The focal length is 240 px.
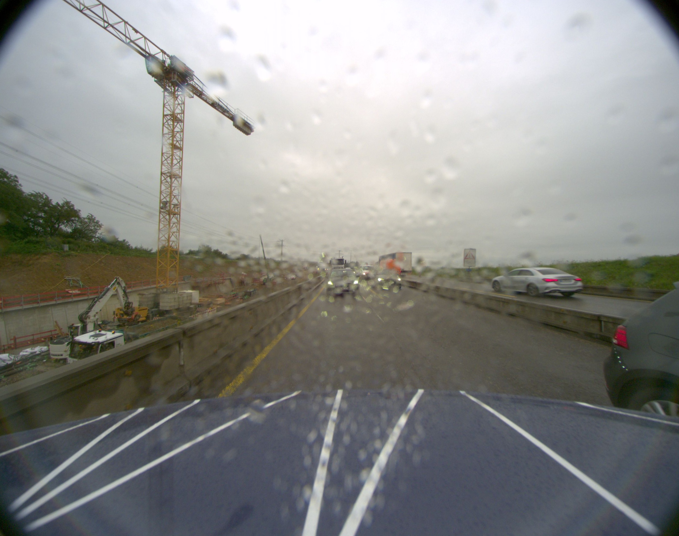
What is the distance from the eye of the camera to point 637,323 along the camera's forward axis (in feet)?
6.65

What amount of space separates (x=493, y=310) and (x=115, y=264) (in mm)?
59488

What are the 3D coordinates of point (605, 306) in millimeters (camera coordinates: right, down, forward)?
(2489, 337, 2242)

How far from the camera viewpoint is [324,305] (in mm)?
10596

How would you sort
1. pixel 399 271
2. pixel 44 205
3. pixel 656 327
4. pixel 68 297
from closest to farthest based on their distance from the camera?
1. pixel 656 327
2. pixel 399 271
3. pixel 68 297
4. pixel 44 205

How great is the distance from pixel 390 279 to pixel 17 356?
31415mm

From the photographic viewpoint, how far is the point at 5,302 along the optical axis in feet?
78.0

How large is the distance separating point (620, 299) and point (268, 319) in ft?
21.2

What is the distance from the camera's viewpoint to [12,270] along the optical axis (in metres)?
34.5

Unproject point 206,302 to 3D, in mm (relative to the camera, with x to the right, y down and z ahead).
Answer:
(-21203, 4972, 37702)

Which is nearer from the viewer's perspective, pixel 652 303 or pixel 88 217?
pixel 652 303

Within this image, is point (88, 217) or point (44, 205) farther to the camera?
point (88, 217)

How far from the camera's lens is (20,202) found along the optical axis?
134 feet

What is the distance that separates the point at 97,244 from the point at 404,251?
5765cm

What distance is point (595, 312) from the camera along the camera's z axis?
229 centimetres

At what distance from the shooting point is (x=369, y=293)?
14.8 metres

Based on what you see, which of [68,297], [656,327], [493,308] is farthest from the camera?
[68,297]

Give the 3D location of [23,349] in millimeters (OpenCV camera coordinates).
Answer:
(-31980, 7947, 24042)

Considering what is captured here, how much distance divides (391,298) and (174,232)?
3265cm

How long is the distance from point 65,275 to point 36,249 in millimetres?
9000

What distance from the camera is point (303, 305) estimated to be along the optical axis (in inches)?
429

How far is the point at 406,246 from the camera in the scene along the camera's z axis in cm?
3595

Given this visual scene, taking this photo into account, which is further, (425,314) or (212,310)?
(212,310)
